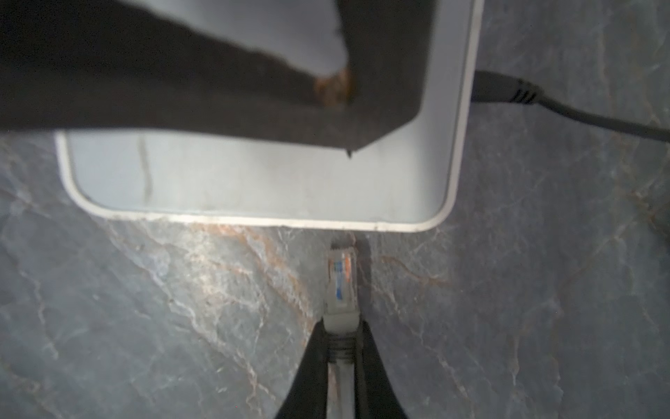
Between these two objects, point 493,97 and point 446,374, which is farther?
point 446,374

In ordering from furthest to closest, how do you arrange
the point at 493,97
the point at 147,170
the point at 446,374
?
the point at 446,374, the point at 493,97, the point at 147,170

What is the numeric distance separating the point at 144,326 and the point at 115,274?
0.022 meters

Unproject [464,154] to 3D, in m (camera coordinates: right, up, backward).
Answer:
(0.047, 0.016, -0.088)

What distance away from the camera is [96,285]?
8.7cm

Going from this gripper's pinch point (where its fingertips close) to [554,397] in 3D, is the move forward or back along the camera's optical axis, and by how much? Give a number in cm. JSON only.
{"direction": "forward", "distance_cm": 1.8}

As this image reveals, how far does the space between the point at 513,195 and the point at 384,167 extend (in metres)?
0.060

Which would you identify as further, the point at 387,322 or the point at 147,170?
the point at 387,322

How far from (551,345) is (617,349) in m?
0.034

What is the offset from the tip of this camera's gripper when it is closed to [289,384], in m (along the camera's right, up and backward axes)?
(-0.020, -0.023, -0.006)

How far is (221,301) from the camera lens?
9.2cm

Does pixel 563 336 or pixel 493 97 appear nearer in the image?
pixel 493 97

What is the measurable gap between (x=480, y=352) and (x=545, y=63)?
111 millimetres

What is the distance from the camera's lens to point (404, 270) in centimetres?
9.4

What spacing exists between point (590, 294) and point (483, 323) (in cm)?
4.9

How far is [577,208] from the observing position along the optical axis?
95mm

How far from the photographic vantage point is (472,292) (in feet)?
0.323

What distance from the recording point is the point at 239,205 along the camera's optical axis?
0.065 meters

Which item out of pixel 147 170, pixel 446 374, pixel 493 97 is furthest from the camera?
pixel 446 374

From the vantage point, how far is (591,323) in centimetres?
10.6

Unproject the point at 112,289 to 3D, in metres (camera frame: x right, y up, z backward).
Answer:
(-0.085, -0.031, -0.088)

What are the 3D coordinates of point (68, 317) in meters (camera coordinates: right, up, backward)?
(-0.102, -0.041, -0.089)

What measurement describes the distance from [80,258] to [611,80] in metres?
0.204

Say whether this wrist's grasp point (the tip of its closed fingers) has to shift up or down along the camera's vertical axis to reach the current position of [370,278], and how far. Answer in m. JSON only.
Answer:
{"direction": "up", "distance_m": 0.022}

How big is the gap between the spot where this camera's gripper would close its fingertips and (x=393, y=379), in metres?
0.035

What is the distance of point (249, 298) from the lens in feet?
0.302

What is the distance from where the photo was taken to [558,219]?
9.5cm
